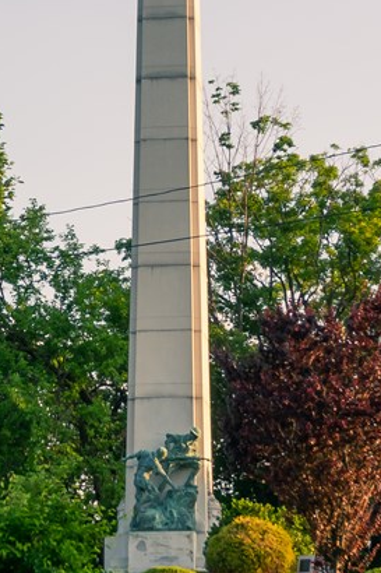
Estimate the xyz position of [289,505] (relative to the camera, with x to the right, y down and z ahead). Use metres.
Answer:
(1.77, 3.92, 26.18)

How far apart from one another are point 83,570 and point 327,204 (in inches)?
1440

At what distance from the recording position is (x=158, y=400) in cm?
3016

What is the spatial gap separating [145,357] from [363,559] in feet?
22.8

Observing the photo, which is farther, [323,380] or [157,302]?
[157,302]

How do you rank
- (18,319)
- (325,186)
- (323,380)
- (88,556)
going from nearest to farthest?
1. (88,556)
2. (323,380)
3. (18,319)
4. (325,186)

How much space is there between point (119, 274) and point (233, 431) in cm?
1375

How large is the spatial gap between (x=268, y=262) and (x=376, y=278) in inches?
144

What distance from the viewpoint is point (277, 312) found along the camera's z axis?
85.9 ft

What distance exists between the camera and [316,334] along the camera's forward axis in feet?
83.0

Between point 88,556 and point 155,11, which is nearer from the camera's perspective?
point 88,556

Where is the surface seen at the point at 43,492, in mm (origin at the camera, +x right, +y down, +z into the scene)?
(-1328, 1864, 13062)

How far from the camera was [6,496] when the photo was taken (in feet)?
43.8

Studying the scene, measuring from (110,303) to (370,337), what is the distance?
17.5m

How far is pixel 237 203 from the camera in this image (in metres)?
49.3

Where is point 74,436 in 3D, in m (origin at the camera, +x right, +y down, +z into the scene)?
(-3.23, 4.18, 40.16)

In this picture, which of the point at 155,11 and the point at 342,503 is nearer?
the point at 342,503

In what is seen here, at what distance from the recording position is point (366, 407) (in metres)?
24.4

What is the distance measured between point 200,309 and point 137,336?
147 centimetres

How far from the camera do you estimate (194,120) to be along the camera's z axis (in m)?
31.1

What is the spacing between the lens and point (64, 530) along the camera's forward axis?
500 inches

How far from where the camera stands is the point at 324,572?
2739 cm

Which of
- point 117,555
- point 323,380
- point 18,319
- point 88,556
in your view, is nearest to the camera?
point 88,556
